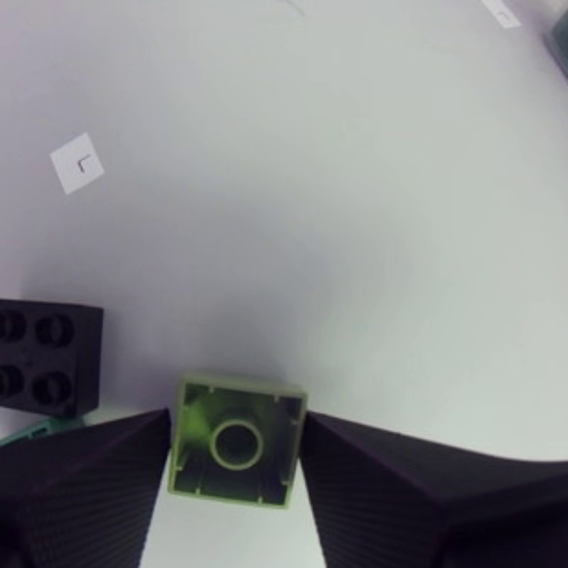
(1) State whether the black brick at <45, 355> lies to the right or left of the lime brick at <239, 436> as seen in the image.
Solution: left
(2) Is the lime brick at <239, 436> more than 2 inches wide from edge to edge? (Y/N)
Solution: N
